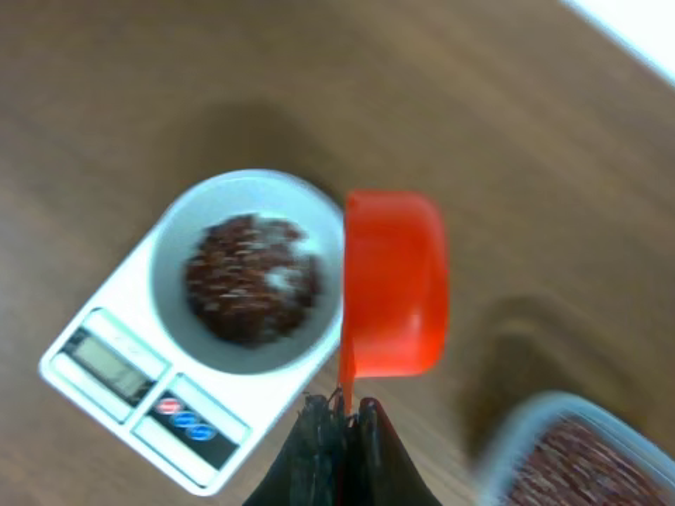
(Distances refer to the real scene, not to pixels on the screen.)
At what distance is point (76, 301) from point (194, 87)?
7.46 inches

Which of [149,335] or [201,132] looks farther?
[201,132]

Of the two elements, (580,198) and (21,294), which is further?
(580,198)

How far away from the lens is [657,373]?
0.39 metres

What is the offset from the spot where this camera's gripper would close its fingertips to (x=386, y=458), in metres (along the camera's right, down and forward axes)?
(0.005, -0.005, -0.028)

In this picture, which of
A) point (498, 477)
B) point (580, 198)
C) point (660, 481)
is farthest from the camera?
point (580, 198)

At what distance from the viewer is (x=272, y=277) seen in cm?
31.4

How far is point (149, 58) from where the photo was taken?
37.1cm

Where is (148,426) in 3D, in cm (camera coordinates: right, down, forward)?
(-13.3, 12.2, 32.3)

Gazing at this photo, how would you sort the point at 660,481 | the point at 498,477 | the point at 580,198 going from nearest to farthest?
the point at 498,477, the point at 660,481, the point at 580,198

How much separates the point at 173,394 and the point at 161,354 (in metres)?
0.03

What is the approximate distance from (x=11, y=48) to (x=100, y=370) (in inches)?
10.25

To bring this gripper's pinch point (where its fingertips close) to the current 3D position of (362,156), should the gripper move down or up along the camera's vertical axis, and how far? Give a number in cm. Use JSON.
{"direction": "up", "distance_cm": 11.5}

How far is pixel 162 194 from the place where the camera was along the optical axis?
1.178 feet

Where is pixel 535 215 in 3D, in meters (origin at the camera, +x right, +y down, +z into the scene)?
(0.172, -0.032, 0.391)

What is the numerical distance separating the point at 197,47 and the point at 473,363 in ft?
1.13

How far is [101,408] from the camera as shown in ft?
1.06

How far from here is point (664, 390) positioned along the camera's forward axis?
38.4 centimetres

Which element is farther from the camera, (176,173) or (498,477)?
(176,173)

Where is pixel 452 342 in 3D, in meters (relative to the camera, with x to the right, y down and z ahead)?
(0.094, 0.073, 0.370)

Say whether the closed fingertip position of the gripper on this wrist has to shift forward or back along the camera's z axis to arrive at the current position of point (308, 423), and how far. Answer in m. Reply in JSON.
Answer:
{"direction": "back", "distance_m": 0.017}

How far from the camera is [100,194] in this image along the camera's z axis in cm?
35.4

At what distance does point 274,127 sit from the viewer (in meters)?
0.38

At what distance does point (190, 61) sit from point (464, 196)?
0.829 ft

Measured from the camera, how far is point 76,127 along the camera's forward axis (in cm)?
35.8

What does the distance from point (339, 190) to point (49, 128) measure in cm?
22.9

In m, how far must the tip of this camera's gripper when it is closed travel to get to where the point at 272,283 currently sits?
0.22
